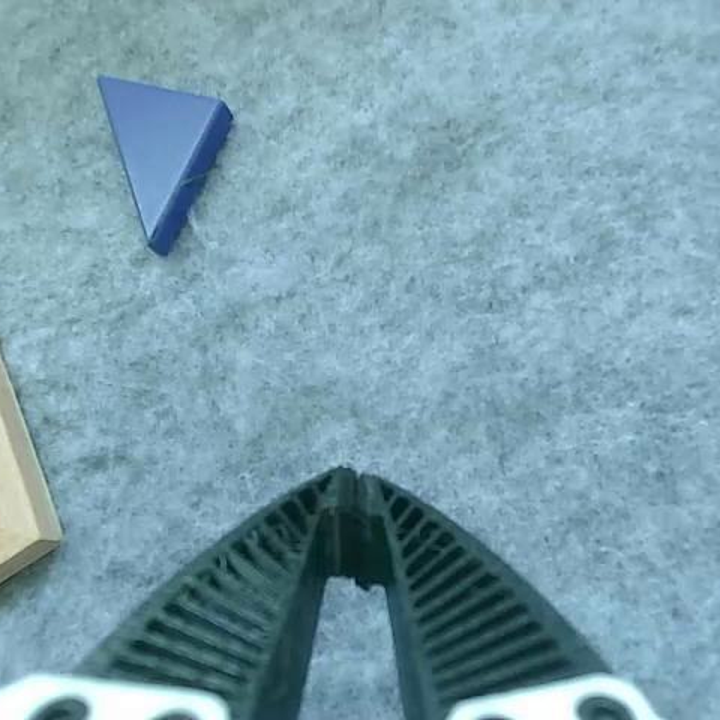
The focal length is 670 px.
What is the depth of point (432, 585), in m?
0.096
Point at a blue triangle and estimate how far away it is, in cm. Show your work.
Location: (168, 134)
Edge pixels: (124, 168), (226, 136)
Span in pixels = sqrt((226 - 124)**2 + (168 - 136)**2) = 107 px
Real span ~ 3.0 cm
Depth = focal length * real span / span in pixels = 670 * 3.0 / 107 = 18.8 cm
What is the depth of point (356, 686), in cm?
14.2
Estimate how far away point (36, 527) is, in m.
0.164
